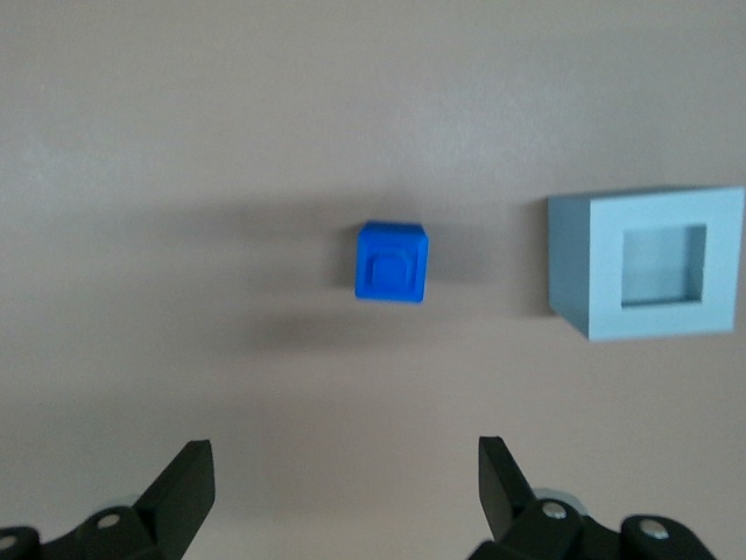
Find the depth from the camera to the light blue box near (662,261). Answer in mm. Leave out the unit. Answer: 279
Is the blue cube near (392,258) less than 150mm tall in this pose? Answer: yes
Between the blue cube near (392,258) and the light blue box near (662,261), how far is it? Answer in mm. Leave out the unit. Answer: 169
